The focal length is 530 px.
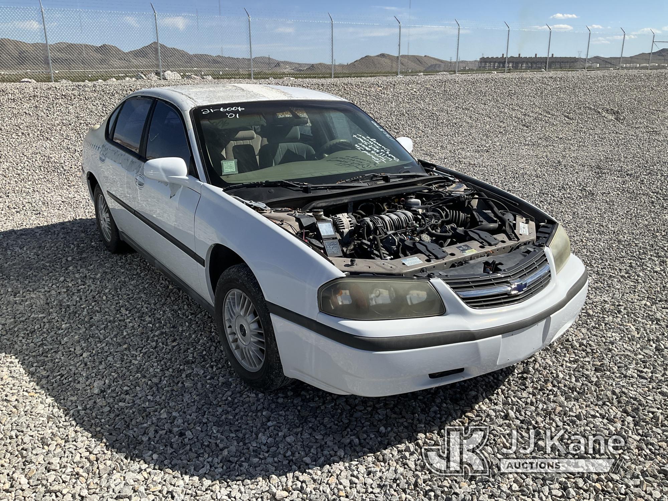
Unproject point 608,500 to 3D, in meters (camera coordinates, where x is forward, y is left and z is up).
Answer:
(2.53, -1.30, -1.18)

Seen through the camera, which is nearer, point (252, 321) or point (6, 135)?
point (252, 321)

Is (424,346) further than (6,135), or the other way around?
(6,135)

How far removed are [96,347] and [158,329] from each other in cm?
45

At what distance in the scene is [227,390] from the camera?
130 inches

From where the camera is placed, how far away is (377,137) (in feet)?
14.7

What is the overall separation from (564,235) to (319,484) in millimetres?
2306

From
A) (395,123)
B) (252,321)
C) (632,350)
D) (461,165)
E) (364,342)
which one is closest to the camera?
(364,342)

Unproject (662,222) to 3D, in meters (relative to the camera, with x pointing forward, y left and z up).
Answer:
(6.84, -4.21, 0.36)

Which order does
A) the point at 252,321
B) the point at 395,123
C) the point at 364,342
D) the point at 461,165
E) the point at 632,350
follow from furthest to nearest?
the point at 395,123 → the point at 461,165 → the point at 632,350 → the point at 252,321 → the point at 364,342

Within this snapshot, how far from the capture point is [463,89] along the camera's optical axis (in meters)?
17.7

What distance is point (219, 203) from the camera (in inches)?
130

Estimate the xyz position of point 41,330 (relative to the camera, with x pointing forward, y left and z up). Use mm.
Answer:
(4035, 2204, -601)

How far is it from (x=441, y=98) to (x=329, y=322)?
15210 millimetres

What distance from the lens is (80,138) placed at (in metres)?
11.2

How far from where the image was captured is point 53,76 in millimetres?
15648

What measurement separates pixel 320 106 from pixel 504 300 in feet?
7.84

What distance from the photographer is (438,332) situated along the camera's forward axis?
103 inches

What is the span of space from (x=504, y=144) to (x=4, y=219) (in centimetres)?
1040

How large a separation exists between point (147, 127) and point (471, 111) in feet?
41.7

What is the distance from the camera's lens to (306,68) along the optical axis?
21.5 m

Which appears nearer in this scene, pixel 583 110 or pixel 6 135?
pixel 6 135

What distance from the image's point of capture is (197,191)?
3.53m
